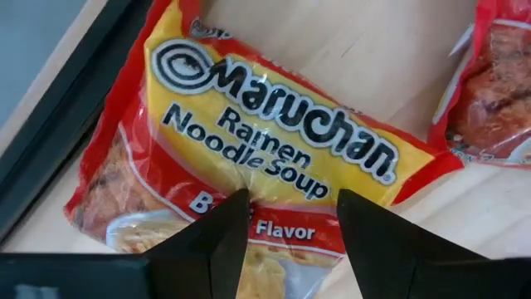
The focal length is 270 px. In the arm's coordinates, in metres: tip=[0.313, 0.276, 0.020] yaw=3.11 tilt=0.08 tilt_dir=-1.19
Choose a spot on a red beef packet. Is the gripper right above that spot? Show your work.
Red beef packet: pixel (249, 158)
Spot straight below the gripper: (292, 198)
Offset right in the picture: about -0.018 m
Offset up in the picture: about 0.018 m
Picture right, in the arm's axes = (cos(yaw), sin(yaw)) = (cos(3.11), sin(3.11)) = (-1.000, 0.032)
Picture up, in the arm's axes = (-sin(yaw), cos(yaw)) = (-0.032, -1.000)
Move = offset right * picture right + offset up * picture up = -0.018 * (-1.000, 0.032) + 0.018 * (-0.032, -1.000) = (0.017, -0.019) m
Goal = tip + move = (0.313, 0.276) + (0.017, -0.019) = (0.330, 0.257) m
Distance to move = sqrt(0.017^2 + (-0.019)^2) = 0.025 m
Lined up (within 0.02 m)? 0.025 >= 0.02, so no
